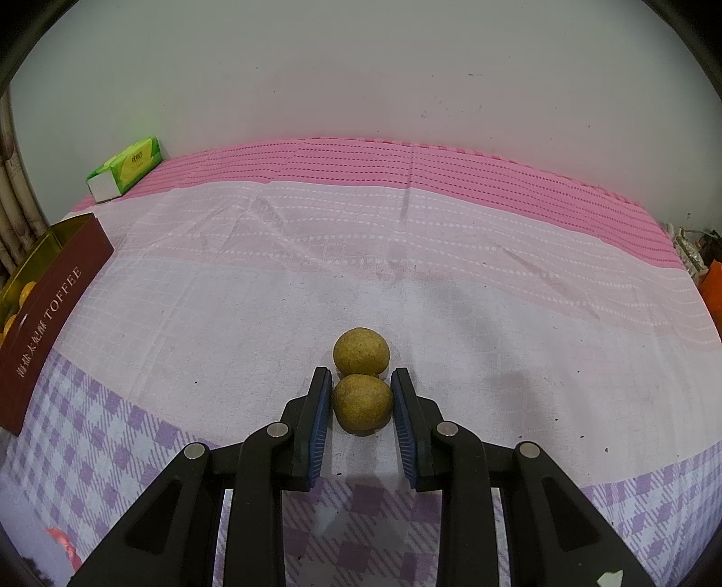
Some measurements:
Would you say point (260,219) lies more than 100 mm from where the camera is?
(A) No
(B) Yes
(B)
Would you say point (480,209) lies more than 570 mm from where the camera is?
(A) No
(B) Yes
(A)
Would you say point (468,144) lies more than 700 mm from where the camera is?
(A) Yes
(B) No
(B)
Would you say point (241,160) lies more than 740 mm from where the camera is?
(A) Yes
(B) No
(B)
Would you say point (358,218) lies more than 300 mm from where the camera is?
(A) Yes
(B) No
(B)
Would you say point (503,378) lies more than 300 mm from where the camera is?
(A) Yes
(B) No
(B)
